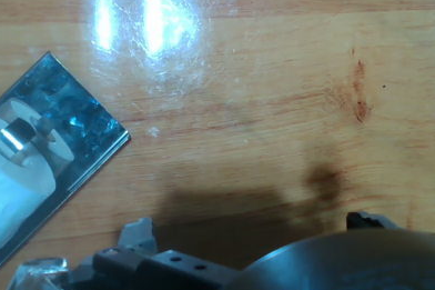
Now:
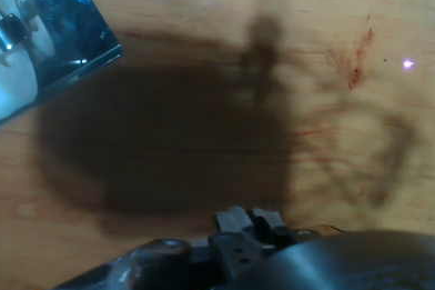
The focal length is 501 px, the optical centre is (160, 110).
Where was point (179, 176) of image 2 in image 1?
[216, 248]
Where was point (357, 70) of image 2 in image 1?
[360, 102]
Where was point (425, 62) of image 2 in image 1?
[424, 79]
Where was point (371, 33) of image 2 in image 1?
[361, 65]
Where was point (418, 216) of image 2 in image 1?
out of view
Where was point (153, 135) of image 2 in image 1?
[180, 211]
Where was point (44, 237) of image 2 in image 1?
out of view
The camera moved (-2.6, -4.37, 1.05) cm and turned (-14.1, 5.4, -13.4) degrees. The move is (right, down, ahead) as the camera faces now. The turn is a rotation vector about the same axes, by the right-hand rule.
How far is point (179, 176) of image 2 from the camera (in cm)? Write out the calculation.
Match in image 1: (216, 248)
Lens distortion: small
Without the rotation = (216, 248) rotated by (14.1, -5.4, 13.4) degrees = (150, 125)
Parallax in y = 125 - 176 = -51 px
Pixels from centre = 125 - 110 = 15 px
Depth = (focal length × move down - pixels from centre × move ahead) / parallax = (501 × (-4.37) - 15 × 1.05) / (-51) = (-2189.37 - 15.75) / (-51) = -2205.12 / (-51) = 43.2 cm
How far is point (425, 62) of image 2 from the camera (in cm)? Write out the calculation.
Match in image 1: (424, 79)
Lens distortion: small
Without the rotation = (424, 79) rotated by (14.1, -5.4, 13.4) degrees = (388, 13)
Parallax in y = 13 - 62 = -49 px
Pixels from centre = 13 - 110 = -97 px
Depth = (focal length × move down - pixels from centre × move ahead) / parallax = (501 × (-4.37) - (-97) × 1.05) / (-49) = (-2189.37 - (-101.85)) / (-49) = -2087.52 / (-49) = 42.6 cm
